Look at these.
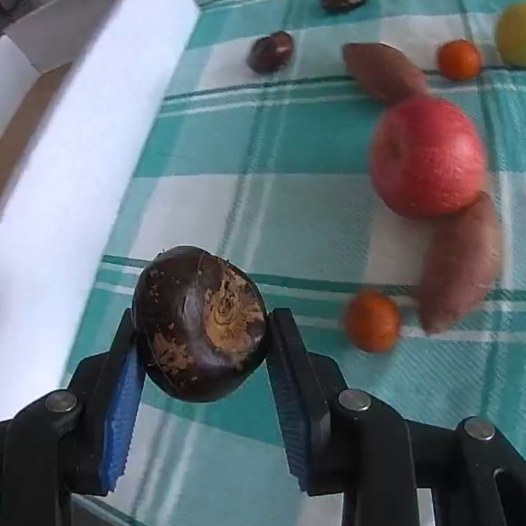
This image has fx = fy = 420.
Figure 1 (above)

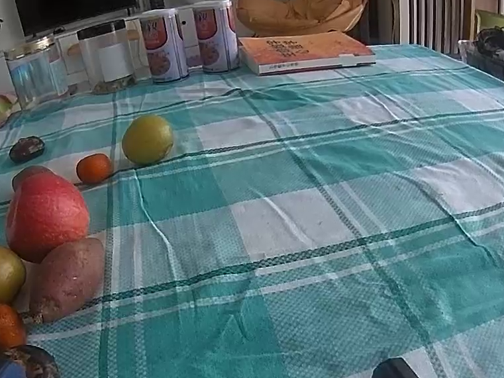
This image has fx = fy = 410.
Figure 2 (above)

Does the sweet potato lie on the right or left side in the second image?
Left
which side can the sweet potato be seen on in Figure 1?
Right
